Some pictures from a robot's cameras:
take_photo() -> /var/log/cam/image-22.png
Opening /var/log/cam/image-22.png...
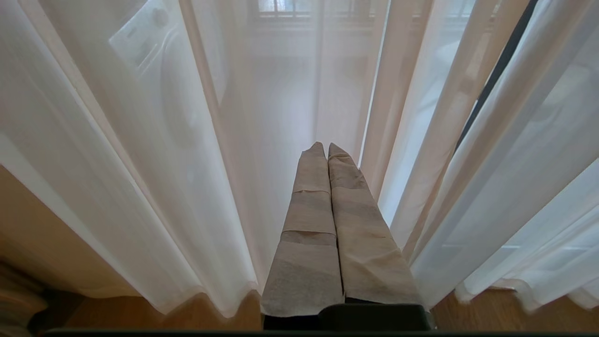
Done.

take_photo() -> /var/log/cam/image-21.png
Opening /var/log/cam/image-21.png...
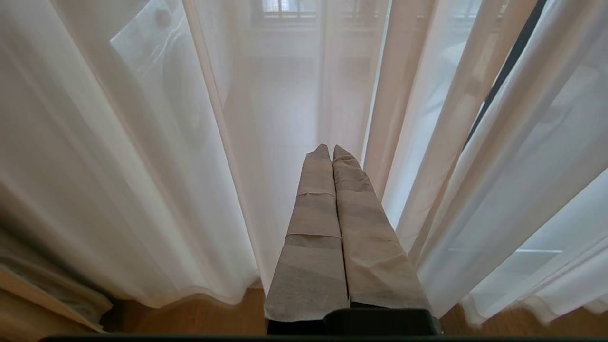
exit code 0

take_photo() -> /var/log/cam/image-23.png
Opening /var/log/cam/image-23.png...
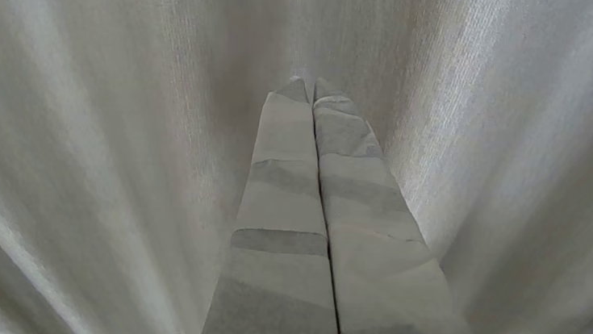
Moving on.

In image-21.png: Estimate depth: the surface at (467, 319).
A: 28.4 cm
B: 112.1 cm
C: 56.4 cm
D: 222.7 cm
B
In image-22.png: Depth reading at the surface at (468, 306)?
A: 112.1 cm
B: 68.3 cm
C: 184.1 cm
A
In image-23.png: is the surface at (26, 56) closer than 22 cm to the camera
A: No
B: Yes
A
